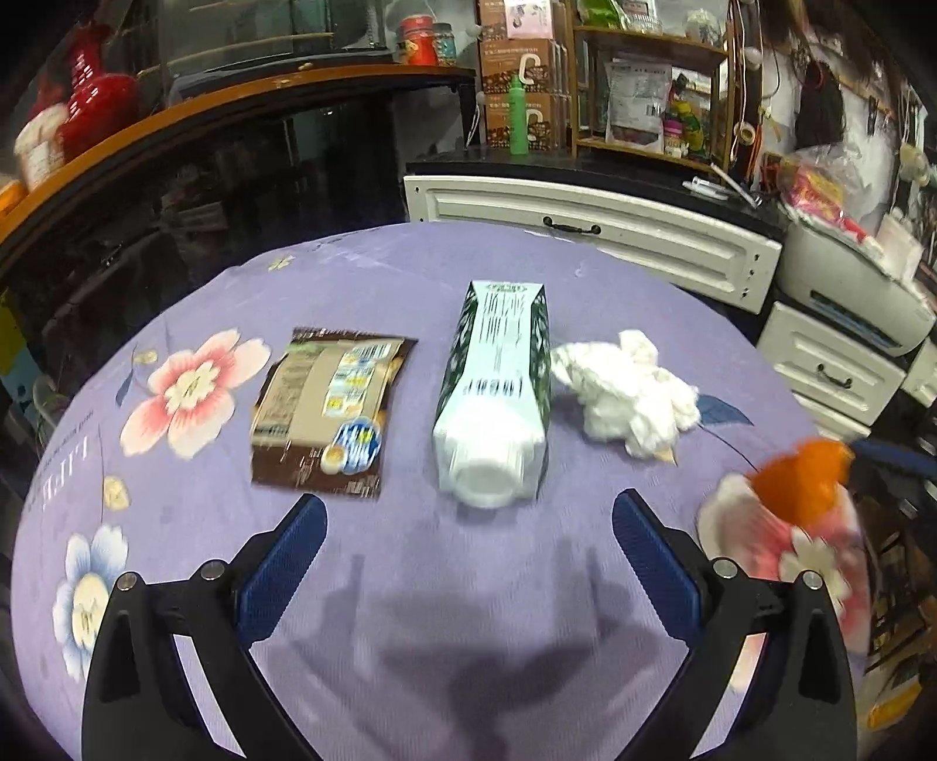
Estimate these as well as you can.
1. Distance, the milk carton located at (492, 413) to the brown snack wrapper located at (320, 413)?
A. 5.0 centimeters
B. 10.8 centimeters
B
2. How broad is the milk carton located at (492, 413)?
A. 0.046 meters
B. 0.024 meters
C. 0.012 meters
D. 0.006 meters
A
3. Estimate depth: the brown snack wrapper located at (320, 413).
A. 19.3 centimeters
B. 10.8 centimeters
A
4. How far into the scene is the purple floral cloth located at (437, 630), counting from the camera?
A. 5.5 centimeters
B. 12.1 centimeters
B
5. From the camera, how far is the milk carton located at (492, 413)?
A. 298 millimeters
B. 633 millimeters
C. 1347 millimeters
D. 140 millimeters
D
